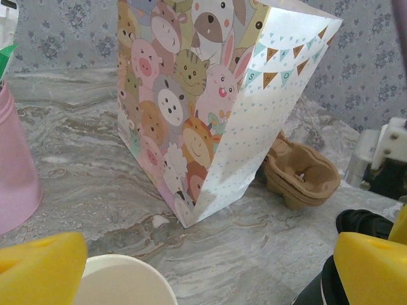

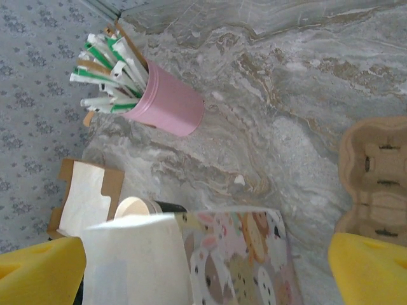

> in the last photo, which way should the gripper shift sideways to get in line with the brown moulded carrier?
right
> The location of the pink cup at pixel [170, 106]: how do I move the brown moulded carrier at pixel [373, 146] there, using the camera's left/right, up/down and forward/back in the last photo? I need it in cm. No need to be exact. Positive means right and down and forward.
[-28, -7, 12]
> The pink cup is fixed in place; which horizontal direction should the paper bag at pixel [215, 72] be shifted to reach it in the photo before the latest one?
left
